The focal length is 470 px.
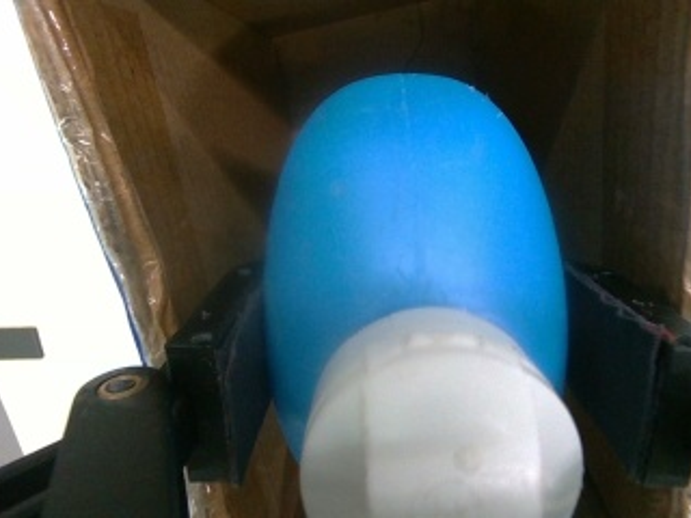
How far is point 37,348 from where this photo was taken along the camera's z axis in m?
0.330

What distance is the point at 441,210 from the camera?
7.5cm

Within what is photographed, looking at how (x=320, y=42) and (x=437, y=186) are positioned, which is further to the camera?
(x=320, y=42)

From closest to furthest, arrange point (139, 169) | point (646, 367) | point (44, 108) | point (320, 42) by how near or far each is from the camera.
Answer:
point (646, 367) < point (139, 169) < point (320, 42) < point (44, 108)

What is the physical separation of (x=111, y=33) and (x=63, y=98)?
23 mm

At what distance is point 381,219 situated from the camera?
2.98 inches

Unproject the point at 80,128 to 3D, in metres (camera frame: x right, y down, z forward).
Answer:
(-0.048, -0.024, 0.087)

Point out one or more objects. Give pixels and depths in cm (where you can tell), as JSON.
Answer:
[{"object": "blue bottle", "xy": [413, 216], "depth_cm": 7.5}, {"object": "white cap", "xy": [445, 421]}]

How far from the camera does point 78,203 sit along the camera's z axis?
0.960 ft

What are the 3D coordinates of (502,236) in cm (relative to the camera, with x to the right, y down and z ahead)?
(2.6, -0.4, 7.6)

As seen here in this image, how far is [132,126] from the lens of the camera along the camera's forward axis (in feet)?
0.331

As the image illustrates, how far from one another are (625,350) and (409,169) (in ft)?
0.152

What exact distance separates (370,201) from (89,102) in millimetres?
56

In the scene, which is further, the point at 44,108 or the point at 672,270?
the point at 44,108

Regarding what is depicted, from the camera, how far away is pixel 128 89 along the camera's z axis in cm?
10.2

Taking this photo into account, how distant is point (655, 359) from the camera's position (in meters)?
0.067

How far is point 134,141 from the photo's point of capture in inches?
3.94
